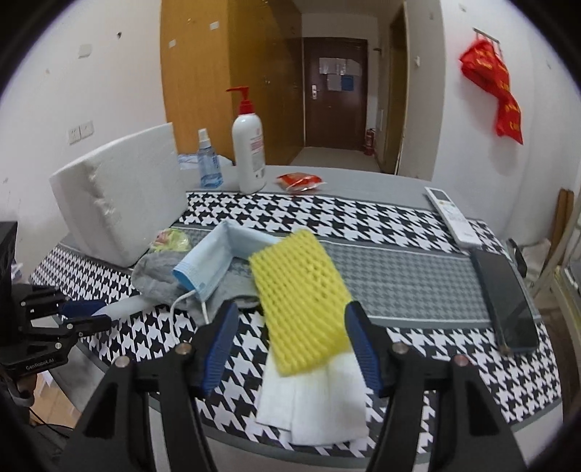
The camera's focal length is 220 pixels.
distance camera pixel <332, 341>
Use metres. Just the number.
0.14

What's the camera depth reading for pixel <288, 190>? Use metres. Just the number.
0.38

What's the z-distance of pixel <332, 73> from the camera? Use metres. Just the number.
2.73

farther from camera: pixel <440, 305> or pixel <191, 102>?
pixel <191, 102>

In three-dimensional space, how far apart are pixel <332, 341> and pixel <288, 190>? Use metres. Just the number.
0.29

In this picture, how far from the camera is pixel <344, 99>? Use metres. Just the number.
2.97

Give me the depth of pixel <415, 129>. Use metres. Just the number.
1.31

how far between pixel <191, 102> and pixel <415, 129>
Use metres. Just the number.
1.65

